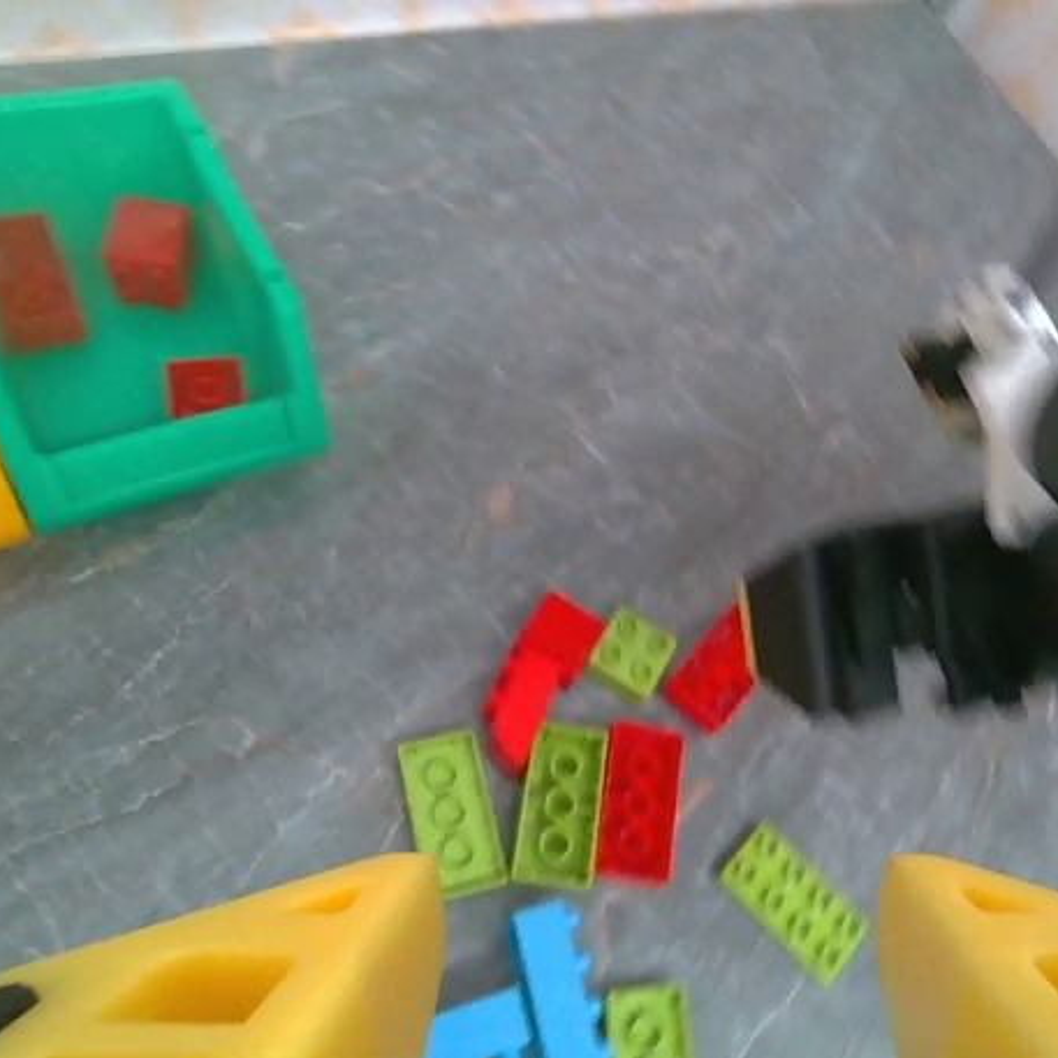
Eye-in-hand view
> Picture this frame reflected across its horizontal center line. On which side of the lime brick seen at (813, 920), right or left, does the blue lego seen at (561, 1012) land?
Left.
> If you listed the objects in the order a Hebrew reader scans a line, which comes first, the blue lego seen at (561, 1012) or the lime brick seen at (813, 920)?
The lime brick.
